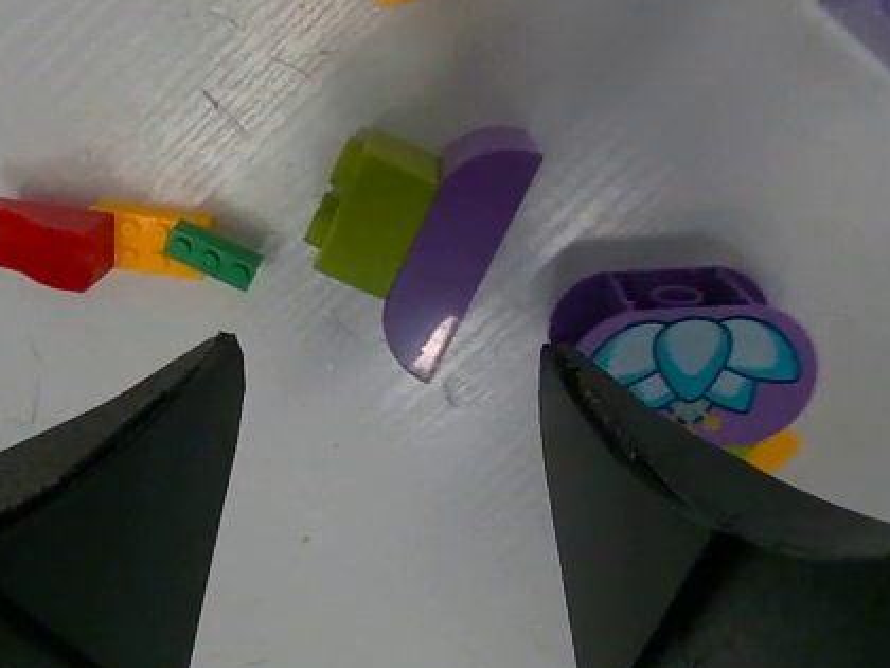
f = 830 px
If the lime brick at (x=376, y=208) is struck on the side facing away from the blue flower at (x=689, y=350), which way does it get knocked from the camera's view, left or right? Right
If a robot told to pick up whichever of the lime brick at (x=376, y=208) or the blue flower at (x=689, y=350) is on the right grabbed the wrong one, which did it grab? The lime brick
